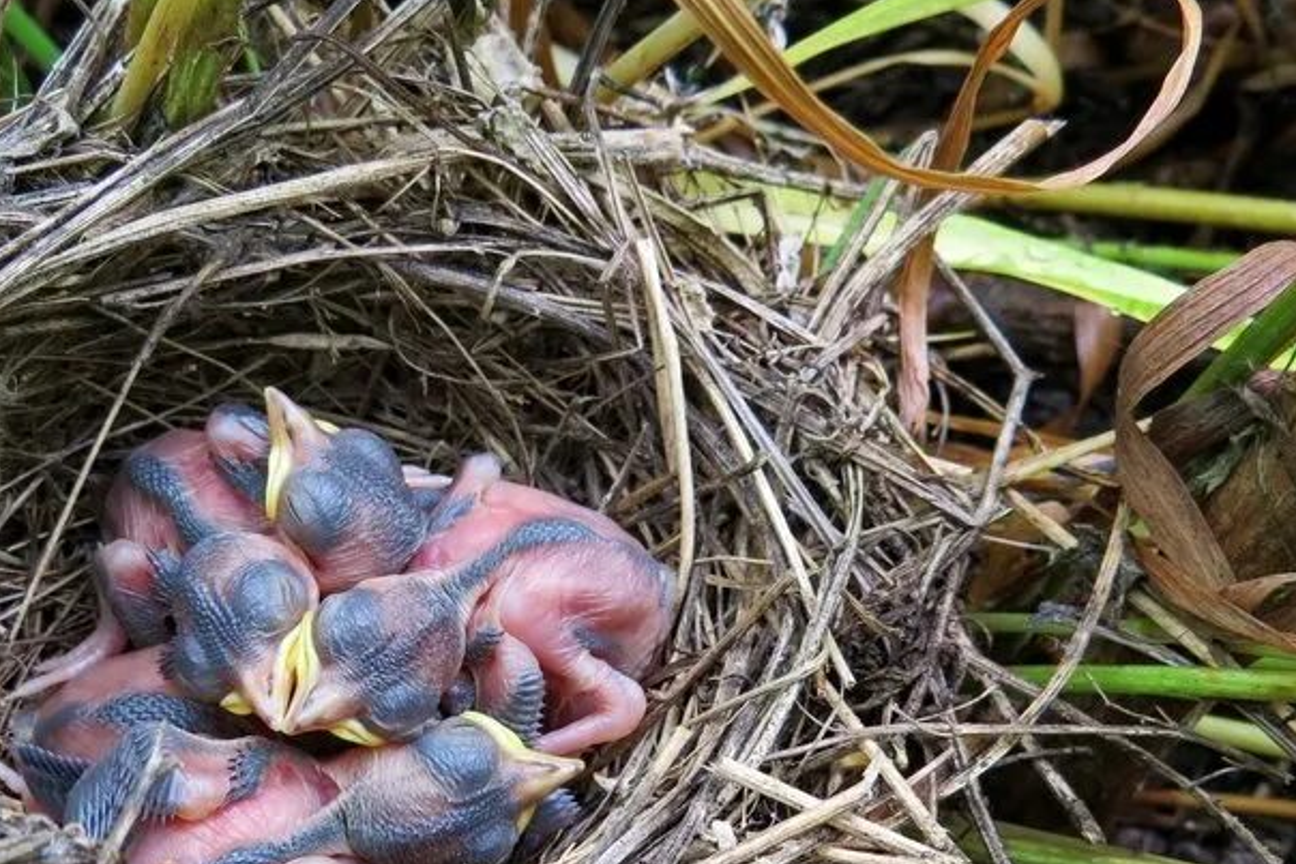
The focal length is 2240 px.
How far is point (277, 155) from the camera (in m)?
0.251
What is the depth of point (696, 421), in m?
0.262
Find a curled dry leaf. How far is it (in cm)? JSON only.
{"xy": [1076, 174], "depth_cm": 21.3}
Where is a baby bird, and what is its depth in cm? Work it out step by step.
Location: (492, 624)
Edges: (297, 672), (670, 584)
Span in pixels = √((670 − 297)² + (672 − 584)²) = 383 px
Actual span ≈ 4.5 cm
Distance from the camera = focal length × actual span / span in pixels = 2240 × 4.5 / 383 = 26.3 cm
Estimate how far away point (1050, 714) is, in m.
0.235
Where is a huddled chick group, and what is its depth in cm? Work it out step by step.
Location: (335, 654)
Edges: (13, 727), (672, 601)
Span in pixels = √((672 − 13)² + (727 − 601)²) = 671 px
Actual span ≈ 7.7 cm
Distance from the camera = focal length × actual span / span in pixels = 2240 × 7.7 / 671 = 25.7 cm
